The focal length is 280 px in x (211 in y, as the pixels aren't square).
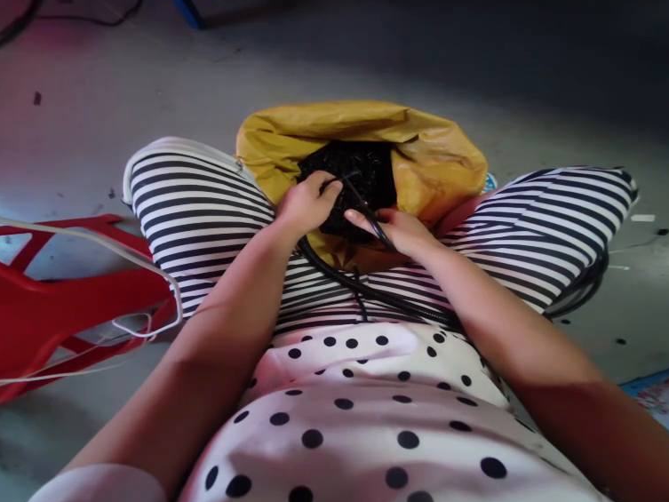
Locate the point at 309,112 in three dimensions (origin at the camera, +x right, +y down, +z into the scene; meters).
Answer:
(-0.044, -0.334, 0.517)

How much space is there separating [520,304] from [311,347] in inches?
8.97

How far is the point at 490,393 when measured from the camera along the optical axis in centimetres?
26.1

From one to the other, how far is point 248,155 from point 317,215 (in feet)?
0.89

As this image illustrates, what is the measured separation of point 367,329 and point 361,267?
0.33 meters

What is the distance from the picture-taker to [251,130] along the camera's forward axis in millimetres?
507

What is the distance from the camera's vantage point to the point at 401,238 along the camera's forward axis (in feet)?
1.18

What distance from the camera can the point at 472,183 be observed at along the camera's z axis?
21.06 inches

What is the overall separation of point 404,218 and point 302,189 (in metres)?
0.15

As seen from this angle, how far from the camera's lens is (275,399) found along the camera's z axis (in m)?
0.20

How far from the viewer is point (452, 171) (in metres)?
0.55

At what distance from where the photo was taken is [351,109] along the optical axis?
521 mm

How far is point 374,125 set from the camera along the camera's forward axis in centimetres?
56.3

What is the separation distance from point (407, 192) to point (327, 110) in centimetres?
25.1

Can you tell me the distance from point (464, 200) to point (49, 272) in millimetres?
1149

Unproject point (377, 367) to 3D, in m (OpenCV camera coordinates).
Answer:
(0.039, 0.136, 0.247)

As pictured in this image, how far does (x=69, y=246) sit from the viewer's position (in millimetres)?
825

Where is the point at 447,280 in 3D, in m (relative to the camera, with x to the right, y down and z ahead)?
(0.136, 0.046, 0.337)
